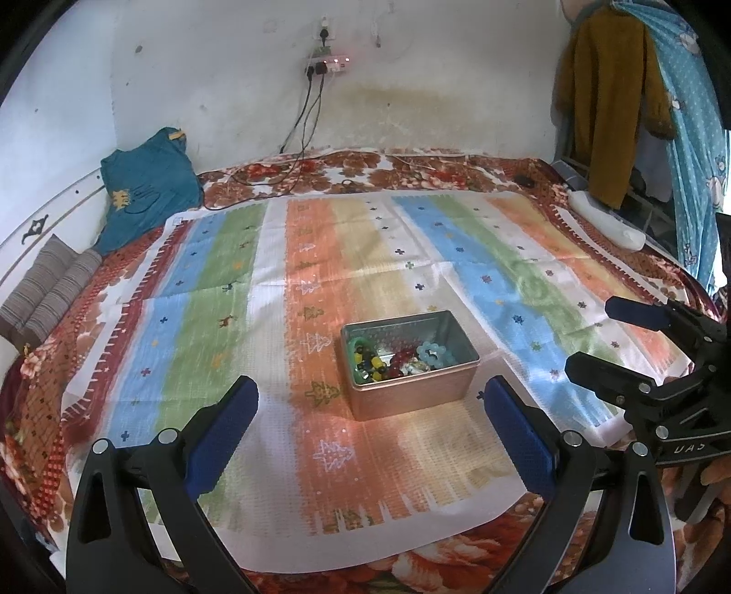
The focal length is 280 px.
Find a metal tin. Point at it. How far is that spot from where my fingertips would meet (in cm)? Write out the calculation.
Where the fingertips would meet: pixel (370, 374), depth ≈ 13.1 cm
Metal tin: pixel (412, 392), depth ≈ 28.0 cm
Forward = object depth - fingertip depth = 28.0 - 13.1 = 14.9 cm
Right of the fingertips ≈ 4.4 cm
Down from the fingertips ≈ 6.0 cm
Straight-line distance = √(forward² + right² + down²) = √(14.9² + 4.4² + 6.0²) = 16.7 cm
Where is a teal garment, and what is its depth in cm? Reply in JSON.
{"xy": [150, 182], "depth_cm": 70.1}
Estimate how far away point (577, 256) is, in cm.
62.5
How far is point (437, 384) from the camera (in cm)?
28.3
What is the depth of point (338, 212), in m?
0.711
